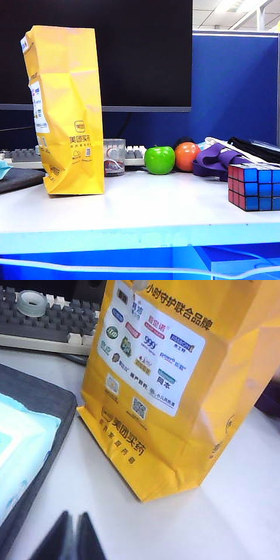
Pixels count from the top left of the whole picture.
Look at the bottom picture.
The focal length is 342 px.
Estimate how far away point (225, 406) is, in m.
0.295
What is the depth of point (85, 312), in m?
0.606
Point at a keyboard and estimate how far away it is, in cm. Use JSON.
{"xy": [15, 318], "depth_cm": 53.3}
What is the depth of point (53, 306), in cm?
58.8
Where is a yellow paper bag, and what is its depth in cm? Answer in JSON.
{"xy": [202, 336], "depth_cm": 26.3}
